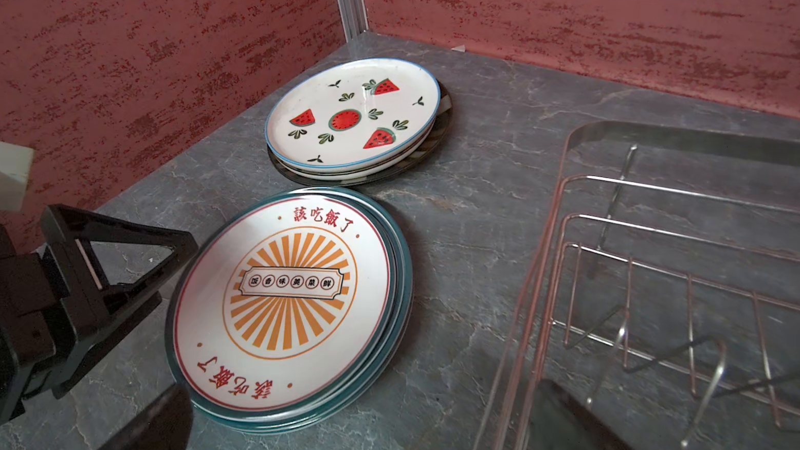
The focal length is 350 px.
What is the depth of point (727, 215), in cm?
26.6
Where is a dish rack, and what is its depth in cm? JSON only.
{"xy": [685, 308], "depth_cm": 23.1}
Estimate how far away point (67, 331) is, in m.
0.157
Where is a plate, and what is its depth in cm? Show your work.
Position in the image: (356, 113)
Edges: (268, 143), (438, 88)
Size in the image = sqrt((438 - 268)^2 + (143 - 88)^2) = 179 px
True size: about 20.3 cm
Distance from the camera = focal length * true size / size in the image = 350 * 20.3 / 179 = 39.7 cm
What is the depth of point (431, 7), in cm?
55.2
